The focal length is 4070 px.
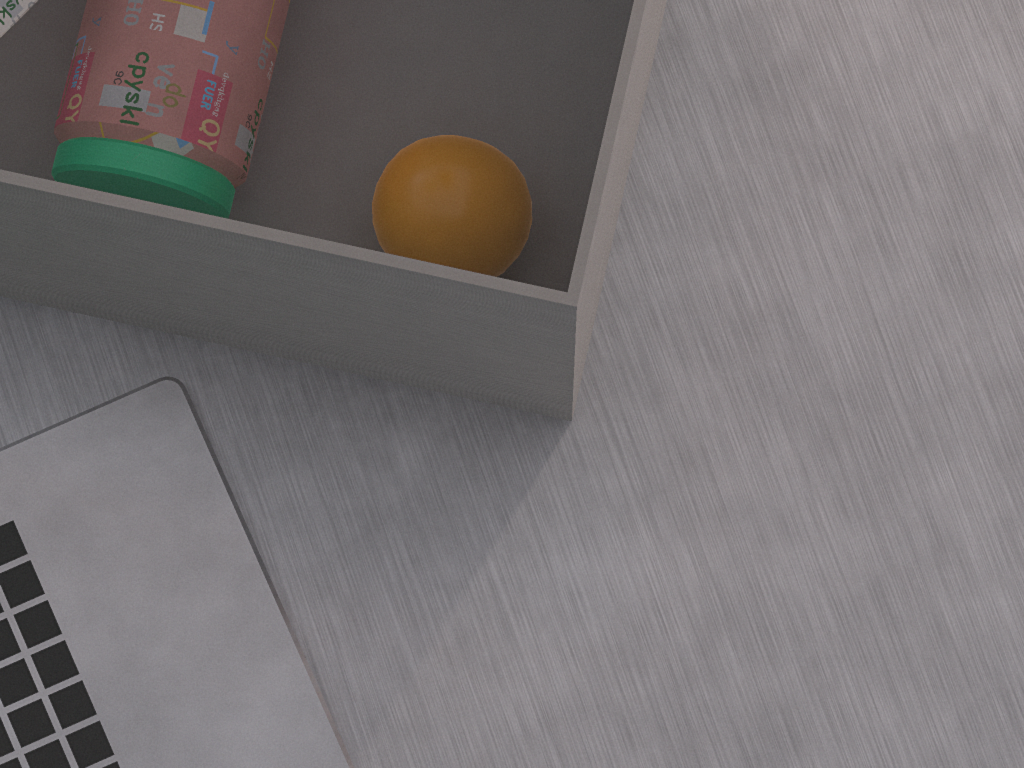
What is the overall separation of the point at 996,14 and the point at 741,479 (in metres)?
0.240

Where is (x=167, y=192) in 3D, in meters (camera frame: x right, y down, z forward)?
(-0.146, -0.081, 1.725)

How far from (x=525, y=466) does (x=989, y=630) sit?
0.697 feet

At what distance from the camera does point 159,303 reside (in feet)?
5.661

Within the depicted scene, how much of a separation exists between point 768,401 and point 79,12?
351mm

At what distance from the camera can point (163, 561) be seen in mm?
1749

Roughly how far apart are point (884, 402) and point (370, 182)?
24.5 centimetres

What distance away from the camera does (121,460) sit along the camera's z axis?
175.9cm

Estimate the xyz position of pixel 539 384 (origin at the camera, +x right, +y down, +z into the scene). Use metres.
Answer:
(0.012, 0.000, 1.713)

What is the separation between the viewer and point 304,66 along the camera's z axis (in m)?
1.804

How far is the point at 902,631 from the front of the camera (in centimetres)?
175.3

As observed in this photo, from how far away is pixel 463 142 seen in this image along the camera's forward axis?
1.737m

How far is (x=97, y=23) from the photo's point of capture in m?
1.734

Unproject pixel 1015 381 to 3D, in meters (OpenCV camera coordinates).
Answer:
(0.220, -0.001, 1.776)

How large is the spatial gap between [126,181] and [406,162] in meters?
0.119

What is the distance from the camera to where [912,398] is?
177.5 centimetres

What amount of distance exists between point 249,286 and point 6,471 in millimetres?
171

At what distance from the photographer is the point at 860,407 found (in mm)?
1774
